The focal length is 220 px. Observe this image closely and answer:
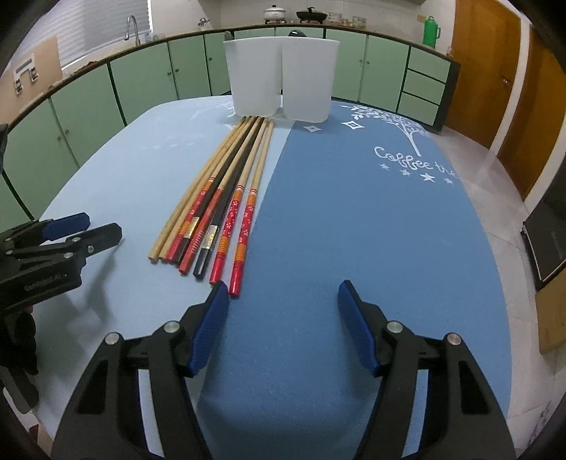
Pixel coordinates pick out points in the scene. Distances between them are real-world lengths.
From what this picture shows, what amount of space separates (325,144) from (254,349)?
21.5 centimetres

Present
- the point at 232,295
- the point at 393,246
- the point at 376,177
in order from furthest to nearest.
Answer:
the point at 376,177 > the point at 393,246 > the point at 232,295

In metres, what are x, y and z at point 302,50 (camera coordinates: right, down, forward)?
(0.021, -0.213, 0.189)

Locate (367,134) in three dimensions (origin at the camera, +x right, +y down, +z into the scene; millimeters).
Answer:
(111, -127, 252)

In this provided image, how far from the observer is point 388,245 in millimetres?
146

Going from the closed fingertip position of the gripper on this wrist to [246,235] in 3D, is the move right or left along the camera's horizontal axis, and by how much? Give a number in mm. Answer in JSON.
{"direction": "left", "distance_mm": 27}

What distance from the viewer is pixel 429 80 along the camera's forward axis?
115.9 centimetres

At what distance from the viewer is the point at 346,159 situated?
212 mm

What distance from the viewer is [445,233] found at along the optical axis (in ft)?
0.50

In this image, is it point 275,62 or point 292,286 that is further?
point 275,62

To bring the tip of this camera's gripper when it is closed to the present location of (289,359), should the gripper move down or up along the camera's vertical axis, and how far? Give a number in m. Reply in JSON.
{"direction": "down", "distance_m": 0.031}

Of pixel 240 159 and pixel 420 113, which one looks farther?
pixel 420 113

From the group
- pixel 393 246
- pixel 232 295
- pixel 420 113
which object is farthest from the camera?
pixel 420 113

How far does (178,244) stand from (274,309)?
82 mm

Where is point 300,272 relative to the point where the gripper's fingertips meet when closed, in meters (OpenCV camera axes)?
(0.009, -0.011, 0.004)

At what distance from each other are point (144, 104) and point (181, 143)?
1398mm

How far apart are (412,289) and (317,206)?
3.74 inches

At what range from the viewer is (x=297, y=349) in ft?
0.34

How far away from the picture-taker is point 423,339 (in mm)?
66

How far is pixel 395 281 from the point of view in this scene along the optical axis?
0.419 ft

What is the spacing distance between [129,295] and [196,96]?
1927 millimetres

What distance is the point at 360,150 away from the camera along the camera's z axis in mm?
226

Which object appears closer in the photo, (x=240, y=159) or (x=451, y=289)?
(x=451, y=289)

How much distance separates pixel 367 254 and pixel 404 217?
0.06 m

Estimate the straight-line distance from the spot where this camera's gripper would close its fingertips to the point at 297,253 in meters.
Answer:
0.03

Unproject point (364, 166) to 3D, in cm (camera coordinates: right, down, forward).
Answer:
(8.3, -6.7, 20.6)

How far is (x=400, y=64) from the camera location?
3.903 ft
